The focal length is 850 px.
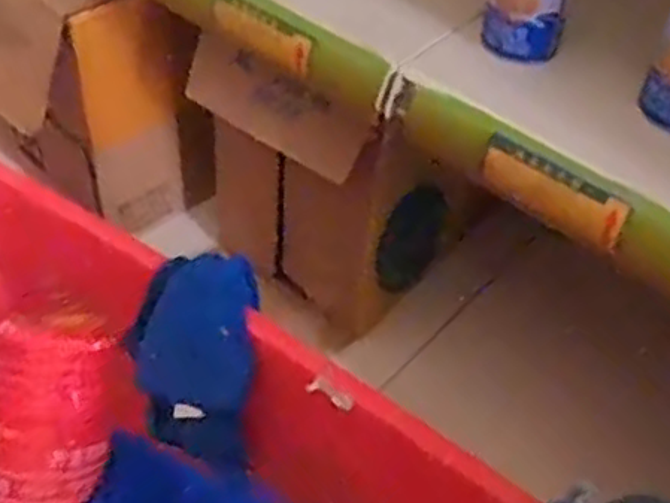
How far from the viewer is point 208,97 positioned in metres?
0.746

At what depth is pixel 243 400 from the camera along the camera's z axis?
0.662 m

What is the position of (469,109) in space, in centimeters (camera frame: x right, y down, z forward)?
(7.9, -8.4, 49.1)

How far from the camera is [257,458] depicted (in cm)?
66.4

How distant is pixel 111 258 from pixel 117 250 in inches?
0.45

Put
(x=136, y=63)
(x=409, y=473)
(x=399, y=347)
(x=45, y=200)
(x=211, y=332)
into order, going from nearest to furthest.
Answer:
(x=409, y=473) → (x=211, y=332) → (x=45, y=200) → (x=136, y=63) → (x=399, y=347)

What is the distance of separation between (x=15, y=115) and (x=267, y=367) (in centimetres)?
36.2

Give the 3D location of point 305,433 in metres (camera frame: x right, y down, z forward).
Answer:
(-0.021, 0.134, 0.643)

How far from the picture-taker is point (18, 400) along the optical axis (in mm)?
195

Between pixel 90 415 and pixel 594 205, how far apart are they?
33.1 cm

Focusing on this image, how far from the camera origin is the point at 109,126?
0.834m

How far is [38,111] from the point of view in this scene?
0.783 meters

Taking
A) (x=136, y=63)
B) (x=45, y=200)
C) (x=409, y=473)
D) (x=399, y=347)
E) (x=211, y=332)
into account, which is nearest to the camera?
(x=409, y=473)

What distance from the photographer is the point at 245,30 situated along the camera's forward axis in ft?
1.966

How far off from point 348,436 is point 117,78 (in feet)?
1.343

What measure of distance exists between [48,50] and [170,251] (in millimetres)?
278

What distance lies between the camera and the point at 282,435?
652 mm

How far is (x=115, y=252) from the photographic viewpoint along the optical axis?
2.363 feet

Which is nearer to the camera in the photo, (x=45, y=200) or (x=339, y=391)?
(x=339, y=391)

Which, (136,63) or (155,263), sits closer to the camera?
(155,263)

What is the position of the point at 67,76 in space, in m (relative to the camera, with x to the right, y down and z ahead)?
(-0.240, -0.158, 0.767)

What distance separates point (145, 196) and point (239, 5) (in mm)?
385

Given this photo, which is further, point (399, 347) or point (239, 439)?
point (399, 347)
